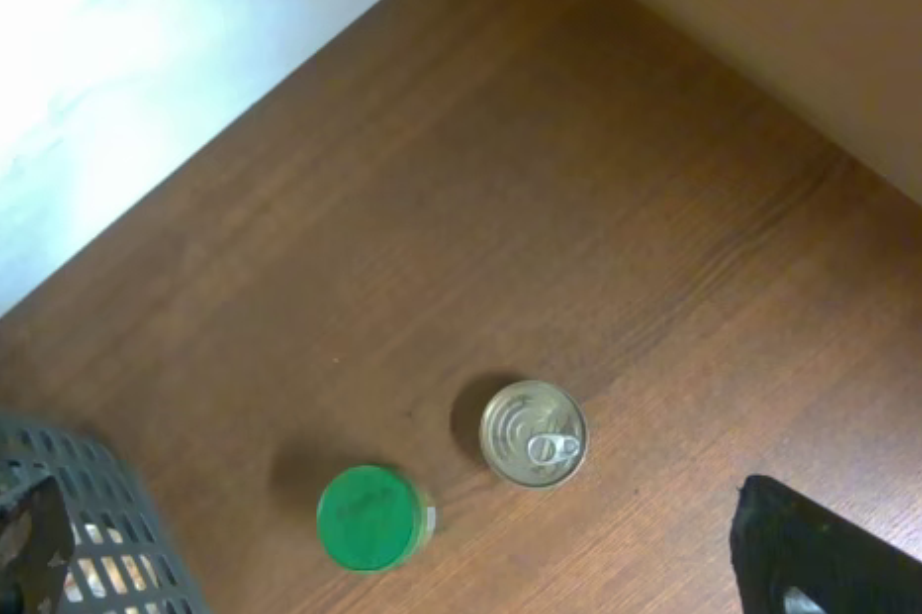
The gripper-frame vertical offset from the gripper line to the green-lidded jar comes out to 24.4 cm down.
The gap between the jaw tips and the tin can is about 38.2 cm.
The remaining forward travel before the fingers are even with the green-lidded jar is 23.8 cm.
I need to move sideways to line up with the green-lidded jar, and the move is 2.4 cm to the left.
